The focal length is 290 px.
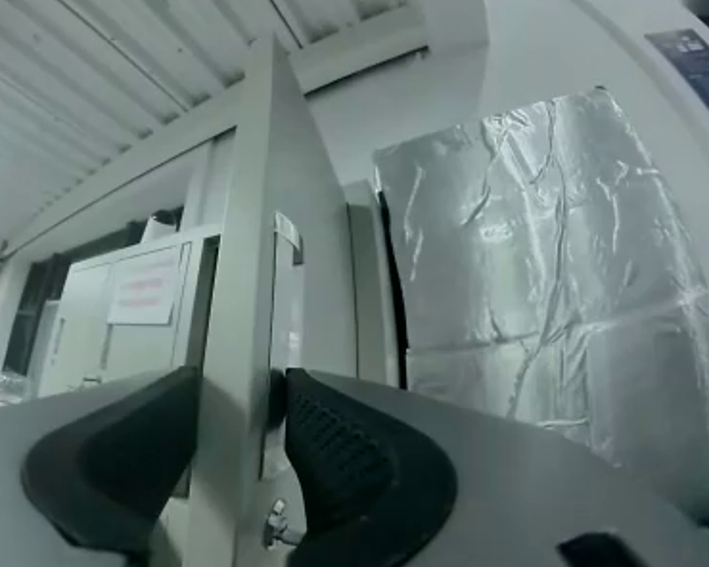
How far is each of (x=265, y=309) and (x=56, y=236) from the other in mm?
3350

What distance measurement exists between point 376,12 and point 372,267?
50.44 inches

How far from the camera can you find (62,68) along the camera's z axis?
2.255 ft

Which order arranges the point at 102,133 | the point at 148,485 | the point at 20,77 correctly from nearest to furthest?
the point at 148,485 < the point at 20,77 < the point at 102,133

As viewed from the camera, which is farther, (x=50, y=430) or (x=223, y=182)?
(x=223, y=182)

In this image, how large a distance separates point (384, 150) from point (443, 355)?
0.34 m

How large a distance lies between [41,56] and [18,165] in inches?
51.93

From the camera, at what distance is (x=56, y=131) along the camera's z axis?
1.02m

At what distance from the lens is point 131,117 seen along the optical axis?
1147mm

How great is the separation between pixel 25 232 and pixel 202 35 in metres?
3.44

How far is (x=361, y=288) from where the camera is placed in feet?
1.01

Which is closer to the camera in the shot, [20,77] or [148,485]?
[148,485]

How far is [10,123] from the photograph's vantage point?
79.7 cm

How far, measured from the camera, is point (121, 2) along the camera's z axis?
568 mm

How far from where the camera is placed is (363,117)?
3.357 feet

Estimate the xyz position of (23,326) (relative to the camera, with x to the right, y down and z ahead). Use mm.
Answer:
(-3750, 779, 2004)

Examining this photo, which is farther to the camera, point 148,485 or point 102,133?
point 102,133

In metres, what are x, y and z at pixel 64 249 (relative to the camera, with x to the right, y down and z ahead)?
(-3.112, -0.229, 2.101)

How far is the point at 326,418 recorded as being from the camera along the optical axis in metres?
0.09

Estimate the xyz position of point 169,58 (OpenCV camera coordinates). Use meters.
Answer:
(-0.805, -1.069, 0.904)

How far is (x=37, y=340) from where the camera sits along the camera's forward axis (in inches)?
72.53

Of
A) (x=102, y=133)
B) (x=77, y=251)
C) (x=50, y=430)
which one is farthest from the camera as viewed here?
(x=77, y=251)

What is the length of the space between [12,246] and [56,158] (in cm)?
254.1
